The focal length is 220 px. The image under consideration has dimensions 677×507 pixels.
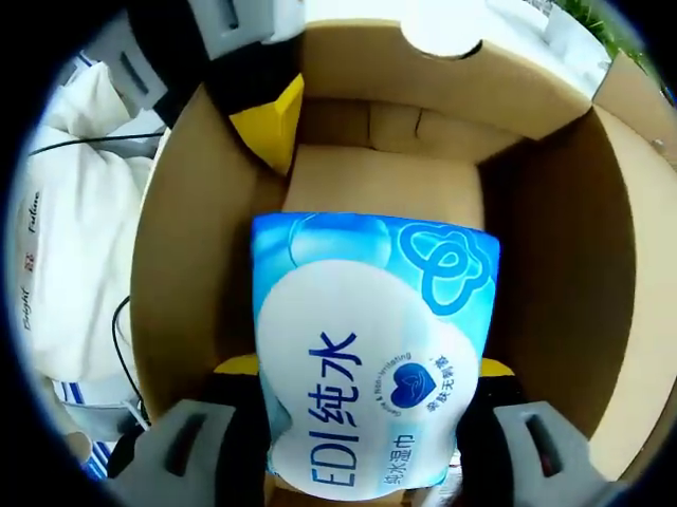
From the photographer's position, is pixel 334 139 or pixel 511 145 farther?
pixel 334 139

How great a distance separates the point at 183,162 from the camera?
0.04 meters

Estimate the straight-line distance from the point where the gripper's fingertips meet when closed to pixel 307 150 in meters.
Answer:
0.13

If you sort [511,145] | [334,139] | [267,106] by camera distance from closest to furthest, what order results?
[267,106] < [511,145] < [334,139]

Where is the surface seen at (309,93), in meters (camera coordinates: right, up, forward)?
(-0.020, 0.072, 0.076)

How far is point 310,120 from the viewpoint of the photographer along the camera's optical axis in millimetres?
100

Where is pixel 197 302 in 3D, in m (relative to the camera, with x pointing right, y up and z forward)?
(-0.054, -0.015, 0.060)

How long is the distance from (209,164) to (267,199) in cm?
4.8

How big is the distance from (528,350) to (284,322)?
0.12 m

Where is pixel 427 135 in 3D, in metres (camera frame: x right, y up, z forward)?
(0.039, 0.065, 0.102)

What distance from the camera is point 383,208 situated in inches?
4.88

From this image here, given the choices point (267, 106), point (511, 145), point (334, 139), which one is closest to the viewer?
point (267, 106)

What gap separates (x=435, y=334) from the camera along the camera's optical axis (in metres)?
0.06

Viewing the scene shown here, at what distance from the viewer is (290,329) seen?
6.2 centimetres

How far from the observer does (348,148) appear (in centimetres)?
12.7

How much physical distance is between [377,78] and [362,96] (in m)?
0.01

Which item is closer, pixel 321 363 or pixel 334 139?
pixel 321 363

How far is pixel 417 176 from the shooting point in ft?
0.41

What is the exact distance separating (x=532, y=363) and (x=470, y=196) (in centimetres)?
10.6

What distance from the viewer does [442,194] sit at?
0.12m

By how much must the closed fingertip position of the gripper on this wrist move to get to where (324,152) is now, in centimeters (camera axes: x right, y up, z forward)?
(-3.1, 12.1, 0.0)

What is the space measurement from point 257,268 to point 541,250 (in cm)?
13.6

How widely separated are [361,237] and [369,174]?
68mm

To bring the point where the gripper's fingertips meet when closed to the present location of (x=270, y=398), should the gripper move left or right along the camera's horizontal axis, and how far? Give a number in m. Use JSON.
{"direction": "left", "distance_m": 0.042}

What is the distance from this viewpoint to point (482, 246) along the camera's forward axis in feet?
0.24
